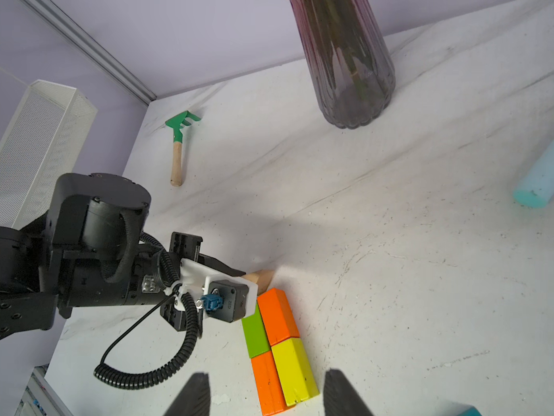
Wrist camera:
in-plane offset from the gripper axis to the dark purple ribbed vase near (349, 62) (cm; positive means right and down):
[9, -11]
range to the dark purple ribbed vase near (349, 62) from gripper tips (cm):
33
